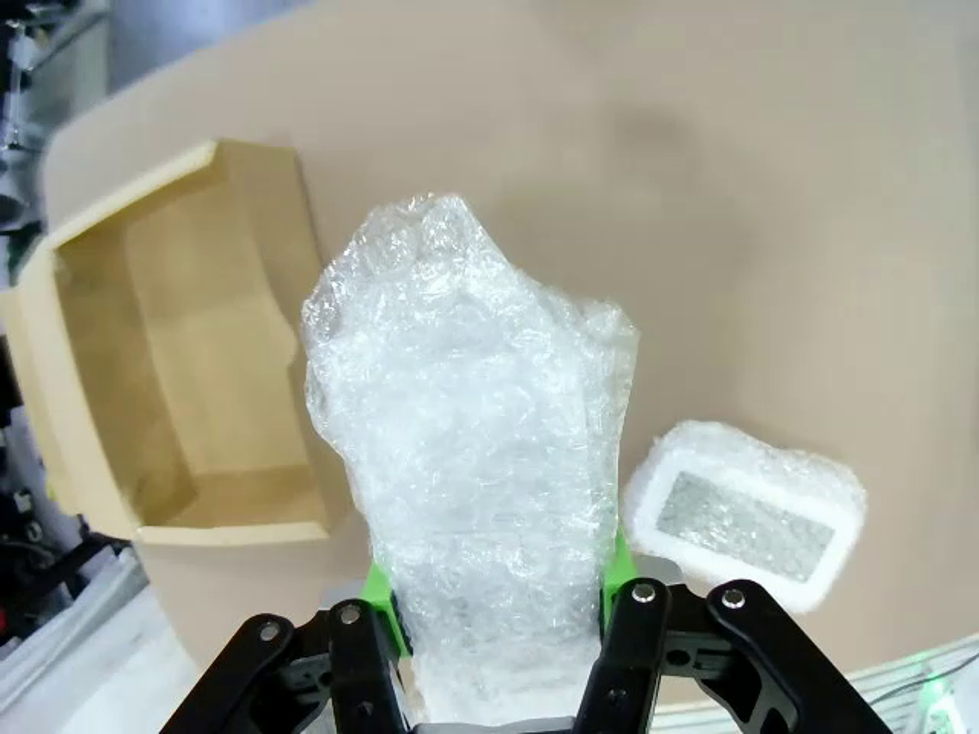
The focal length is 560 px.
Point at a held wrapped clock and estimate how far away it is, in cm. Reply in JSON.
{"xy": [467, 461], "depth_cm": 10.6}
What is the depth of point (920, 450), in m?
0.33
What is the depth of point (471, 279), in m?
0.10
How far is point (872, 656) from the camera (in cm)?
37.4
